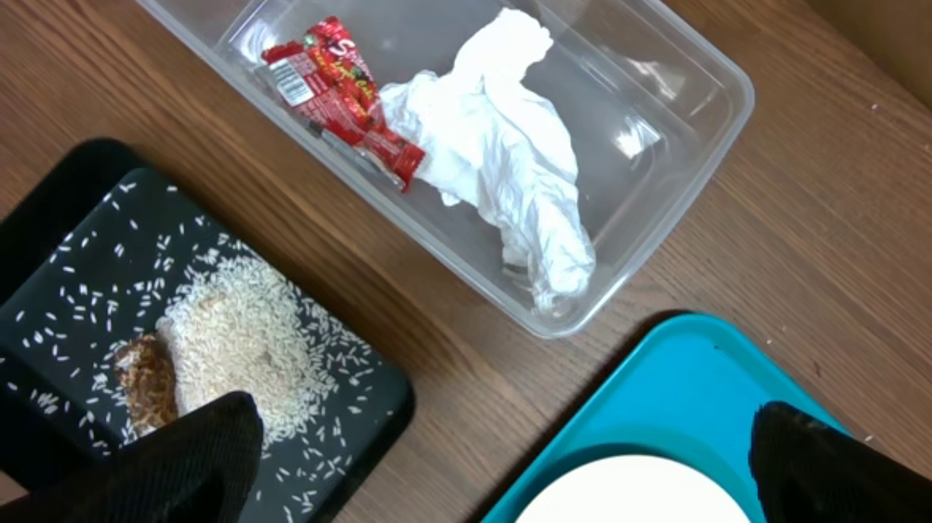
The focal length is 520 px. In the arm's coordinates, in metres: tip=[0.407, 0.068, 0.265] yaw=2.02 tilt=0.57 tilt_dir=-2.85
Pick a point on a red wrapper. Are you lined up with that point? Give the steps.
Red wrapper: pixel (319, 70)
Going straight down, the gripper lands at: (468, 329)
Offset right in the picture: about -0.104 m
Offset up in the picture: about 0.175 m
Picture right, in the arm's axes = (cos(yaw), sin(yaw)) = (cos(2.02), sin(2.02)) = (-0.434, 0.901)
Picture up, in the arm's axes = (-sin(yaw), cos(yaw)) = (-0.901, -0.434)
Move = offset right * picture right + offset up * picture up = -0.104 * (-0.434, 0.901) + 0.175 * (-0.901, -0.434) = (-0.113, -0.170) m
Goal = tip + move = (0.407, 0.068) + (-0.113, -0.170) = (0.294, -0.102) m
Length of the move = sqrt((-0.113)^2 + (-0.170)^2) = 0.204 m
Lined up (within 0.02 m)? 0.204 >= 0.02, so no
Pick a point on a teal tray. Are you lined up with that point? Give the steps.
Teal tray: pixel (682, 397)
Going straight down, the gripper lands at: (468, 329)
Offset right in the picture: about 0.155 m
Offset up in the picture: about -0.048 m
Picture right, in the arm's axes = (cos(yaw), sin(yaw)) = (cos(2.02), sin(2.02)) = (-0.434, 0.901)
Picture up, in the arm's axes = (-sin(yaw), cos(yaw)) = (-0.901, -0.434)
Move = offset right * picture right + offset up * picture up = 0.155 * (-0.434, 0.901) + (-0.048) * (-0.901, -0.434) = (-0.024, 0.160) m
Goal = tip + move = (0.407, 0.068) + (-0.024, 0.160) = (0.383, 0.228) m
Length of the move = sqrt((-0.024)^2 + 0.160^2) = 0.162 m
Lined up (within 0.02 m)? 0.162 >= 0.02, so no
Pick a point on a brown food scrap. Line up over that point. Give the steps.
Brown food scrap: pixel (146, 374)
Going straight down, the gripper lands at: (468, 329)
Offset right in the picture: about -0.204 m
Offset up in the picture: about -0.028 m
Picture right, in the arm's axes = (cos(yaw), sin(yaw)) = (cos(2.02), sin(2.02)) = (-0.434, 0.901)
Picture up, in the arm's axes = (-sin(yaw), cos(yaw)) = (-0.901, -0.434)
Move = offset right * picture right + offset up * picture up = -0.204 * (-0.434, 0.901) + (-0.028) * (-0.901, -0.434) = (0.114, -0.172) m
Goal = tip + move = (0.407, 0.068) + (0.114, -0.172) = (0.521, -0.104) m
Length of the move = sqrt(0.114^2 + (-0.172)^2) = 0.206 m
Lined up already (within 0.02 m)? 0.206 >= 0.02, so no
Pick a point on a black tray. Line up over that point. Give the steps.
Black tray: pixel (83, 230)
Going straight down, the gripper lands at: (468, 329)
Offset right in the picture: about -0.263 m
Offset up in the picture: about 0.065 m
Picture right, in the arm's axes = (cos(yaw), sin(yaw)) = (cos(2.02), sin(2.02)) = (-0.434, 0.901)
Picture up, in the arm's axes = (-sin(yaw), cos(yaw)) = (-0.901, -0.434)
Move = offset right * picture right + offset up * picture up = -0.263 * (-0.434, 0.901) + 0.065 * (-0.901, -0.434) = (0.056, -0.265) m
Goal = tip + move = (0.407, 0.068) + (0.056, -0.265) = (0.463, -0.197) m
Length of the move = sqrt(0.056^2 + (-0.265)^2) = 0.271 m
Lined up already (within 0.02 m)? 0.271 >= 0.02, so no
